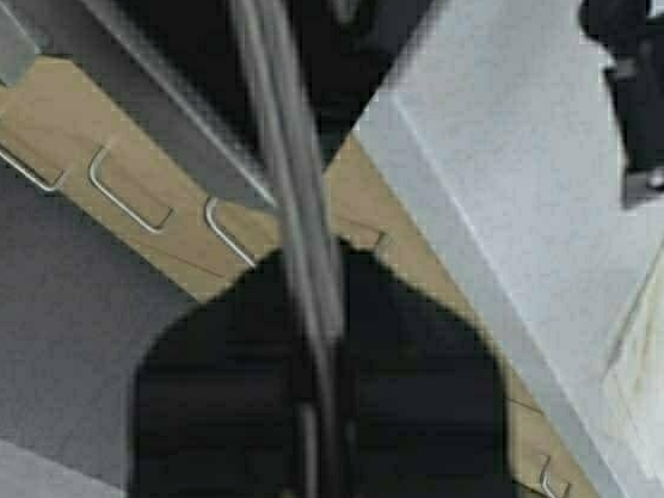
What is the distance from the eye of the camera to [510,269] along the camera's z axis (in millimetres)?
412

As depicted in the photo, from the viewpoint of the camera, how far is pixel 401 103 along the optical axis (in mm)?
308

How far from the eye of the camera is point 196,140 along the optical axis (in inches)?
10.53

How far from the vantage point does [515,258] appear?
1.351 ft

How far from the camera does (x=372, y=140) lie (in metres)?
0.344

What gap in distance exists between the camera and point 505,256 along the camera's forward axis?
0.404 m

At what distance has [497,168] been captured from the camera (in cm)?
37.3

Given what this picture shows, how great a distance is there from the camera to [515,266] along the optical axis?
41.4 cm

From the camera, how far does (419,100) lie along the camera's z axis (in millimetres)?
315

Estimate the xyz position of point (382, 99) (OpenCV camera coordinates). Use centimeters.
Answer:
(2.0, -5.8, 31.0)
